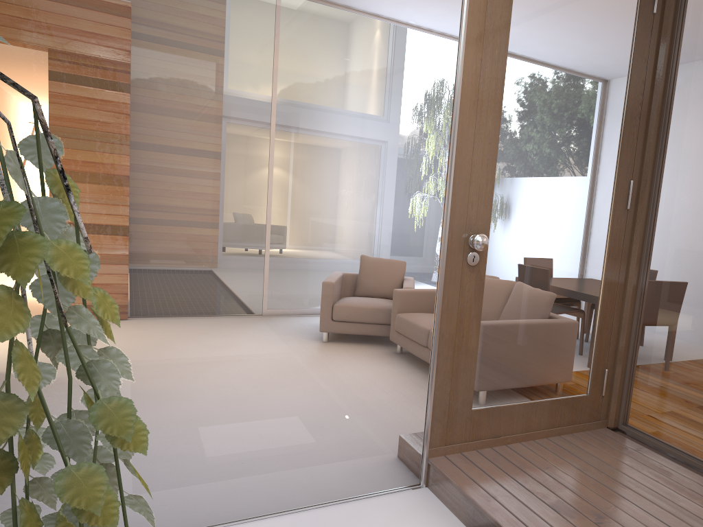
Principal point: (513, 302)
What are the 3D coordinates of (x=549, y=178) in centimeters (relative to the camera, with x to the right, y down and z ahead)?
(15, -58, 268)

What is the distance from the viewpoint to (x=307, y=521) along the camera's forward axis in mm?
2227

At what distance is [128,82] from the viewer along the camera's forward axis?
5.76 ft

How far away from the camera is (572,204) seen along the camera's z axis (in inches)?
109

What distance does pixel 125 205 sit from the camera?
1805 millimetres

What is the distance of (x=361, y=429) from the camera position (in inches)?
93.8

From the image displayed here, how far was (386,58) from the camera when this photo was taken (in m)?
2.17

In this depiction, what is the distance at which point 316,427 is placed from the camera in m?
2.28

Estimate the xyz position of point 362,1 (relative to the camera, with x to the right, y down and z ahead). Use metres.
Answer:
(-0.57, -1.09, 2.09)

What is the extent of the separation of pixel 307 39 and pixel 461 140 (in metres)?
0.68

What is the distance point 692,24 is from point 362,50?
1623 millimetres

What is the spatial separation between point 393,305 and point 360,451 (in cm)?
63

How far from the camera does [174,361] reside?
6.42 feet

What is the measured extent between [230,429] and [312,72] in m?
1.31

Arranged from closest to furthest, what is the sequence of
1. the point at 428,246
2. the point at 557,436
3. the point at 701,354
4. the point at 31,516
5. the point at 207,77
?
the point at 31,516 < the point at 207,77 < the point at 428,246 < the point at 701,354 < the point at 557,436

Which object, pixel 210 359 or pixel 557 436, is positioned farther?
pixel 557 436

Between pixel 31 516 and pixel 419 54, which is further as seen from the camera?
pixel 419 54

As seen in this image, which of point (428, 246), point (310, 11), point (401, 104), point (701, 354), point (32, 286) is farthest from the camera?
point (701, 354)

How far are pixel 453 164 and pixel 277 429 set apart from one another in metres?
1.24

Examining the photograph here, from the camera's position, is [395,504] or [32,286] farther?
[395,504]

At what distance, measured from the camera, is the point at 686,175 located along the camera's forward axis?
9.24 feet

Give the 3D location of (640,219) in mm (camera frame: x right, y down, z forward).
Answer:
(649, -432, 2992)

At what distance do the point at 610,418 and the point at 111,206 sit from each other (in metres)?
2.44
